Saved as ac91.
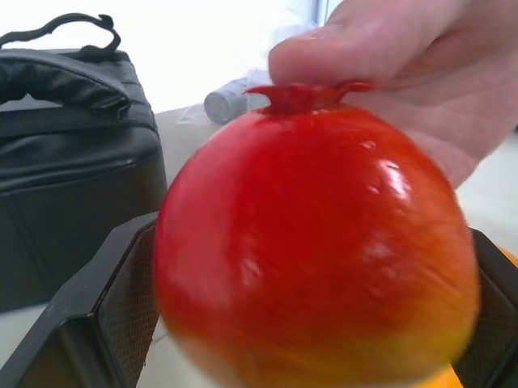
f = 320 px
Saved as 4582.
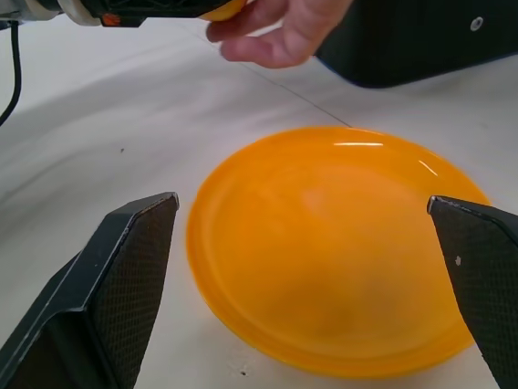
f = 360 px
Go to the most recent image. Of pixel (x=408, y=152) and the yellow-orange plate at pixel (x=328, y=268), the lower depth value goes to the yellow-orange plate at pixel (x=328, y=268).
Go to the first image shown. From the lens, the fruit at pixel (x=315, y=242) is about 5.6 centimeters away.
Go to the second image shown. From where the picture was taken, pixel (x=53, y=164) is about 32.7 centimeters away.
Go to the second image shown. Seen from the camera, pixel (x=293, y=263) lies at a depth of 22.6 centimeters.
